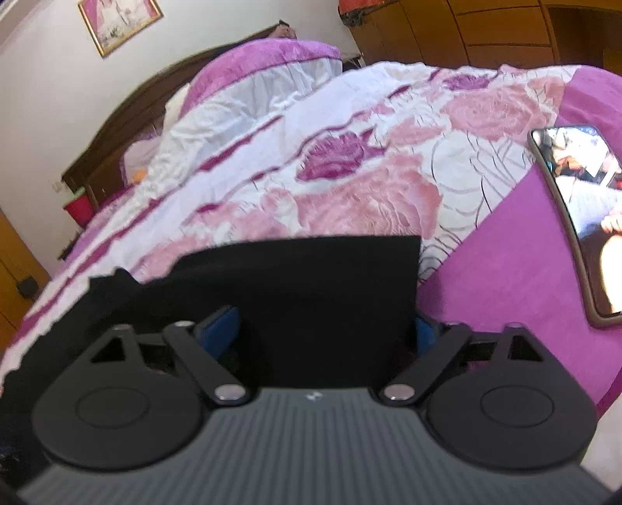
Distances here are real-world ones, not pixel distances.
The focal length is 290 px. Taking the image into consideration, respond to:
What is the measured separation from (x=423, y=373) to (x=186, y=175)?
0.73 meters

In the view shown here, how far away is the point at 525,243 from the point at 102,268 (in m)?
0.59

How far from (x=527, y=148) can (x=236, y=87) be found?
79.8 cm

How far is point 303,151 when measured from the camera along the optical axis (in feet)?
1.13

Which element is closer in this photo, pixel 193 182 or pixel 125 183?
pixel 193 182

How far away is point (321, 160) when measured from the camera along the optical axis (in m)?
0.30

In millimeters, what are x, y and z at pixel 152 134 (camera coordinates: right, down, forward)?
(-1166, -755, 1739)

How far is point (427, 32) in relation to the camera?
117.1cm

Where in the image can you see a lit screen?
[579,210]

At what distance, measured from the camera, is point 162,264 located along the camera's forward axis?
0.940 feet

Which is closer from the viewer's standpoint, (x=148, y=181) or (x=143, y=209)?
(x=143, y=209)

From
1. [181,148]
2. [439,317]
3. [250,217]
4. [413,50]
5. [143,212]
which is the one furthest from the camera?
[413,50]

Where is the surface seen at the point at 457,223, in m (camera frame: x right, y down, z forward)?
(0.083, -0.010, 0.154)

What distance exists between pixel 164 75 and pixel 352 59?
1.41 m

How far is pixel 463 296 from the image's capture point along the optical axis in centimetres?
12.7

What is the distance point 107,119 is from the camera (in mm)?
1628

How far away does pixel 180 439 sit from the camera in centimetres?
3.9

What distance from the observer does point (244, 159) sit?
417 millimetres
